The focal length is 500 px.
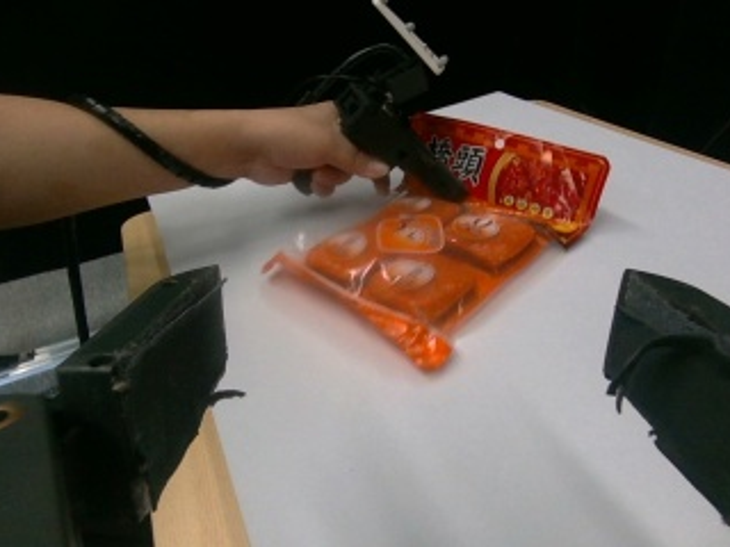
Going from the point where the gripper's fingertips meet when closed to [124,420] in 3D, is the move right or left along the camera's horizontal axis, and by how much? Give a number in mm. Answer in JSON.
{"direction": "left", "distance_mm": 40}

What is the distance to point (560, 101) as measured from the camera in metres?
1.553

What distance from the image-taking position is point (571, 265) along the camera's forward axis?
1.233ft

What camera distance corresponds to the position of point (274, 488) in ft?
0.842

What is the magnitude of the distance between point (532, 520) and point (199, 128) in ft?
1.124

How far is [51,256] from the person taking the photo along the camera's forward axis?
53.98 inches

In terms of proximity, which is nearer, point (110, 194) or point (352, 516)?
point (352, 516)

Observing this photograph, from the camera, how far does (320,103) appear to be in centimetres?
41.7

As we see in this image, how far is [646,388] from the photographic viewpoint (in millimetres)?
86

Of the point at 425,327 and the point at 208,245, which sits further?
the point at 208,245

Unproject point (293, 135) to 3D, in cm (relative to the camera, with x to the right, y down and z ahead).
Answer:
(-5.8, -11.1, 39.7)

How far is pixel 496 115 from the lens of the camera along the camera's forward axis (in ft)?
2.087

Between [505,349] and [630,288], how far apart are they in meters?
0.235

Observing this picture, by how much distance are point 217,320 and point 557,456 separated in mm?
221

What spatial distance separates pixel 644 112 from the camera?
1463mm

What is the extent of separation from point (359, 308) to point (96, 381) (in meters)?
0.283

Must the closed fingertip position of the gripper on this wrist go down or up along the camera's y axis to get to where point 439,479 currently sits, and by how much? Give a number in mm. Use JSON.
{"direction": "down", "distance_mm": 96}

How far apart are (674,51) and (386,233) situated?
4.509ft

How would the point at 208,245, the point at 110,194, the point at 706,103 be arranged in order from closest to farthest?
the point at 110,194, the point at 208,245, the point at 706,103

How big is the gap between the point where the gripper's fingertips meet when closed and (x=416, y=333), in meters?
0.207

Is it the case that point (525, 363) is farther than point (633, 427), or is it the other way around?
point (525, 363)

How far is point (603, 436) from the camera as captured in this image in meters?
0.258

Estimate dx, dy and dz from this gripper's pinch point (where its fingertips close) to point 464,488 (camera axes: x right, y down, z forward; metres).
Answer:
(0.040, 0.099, 0.132)

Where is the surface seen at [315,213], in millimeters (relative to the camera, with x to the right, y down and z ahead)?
(-48, -59, 485)

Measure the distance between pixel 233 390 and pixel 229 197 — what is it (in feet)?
0.921

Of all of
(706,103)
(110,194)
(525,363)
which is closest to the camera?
(525,363)

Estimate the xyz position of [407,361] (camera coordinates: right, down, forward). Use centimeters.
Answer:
(2.7, 5.6, 31.7)
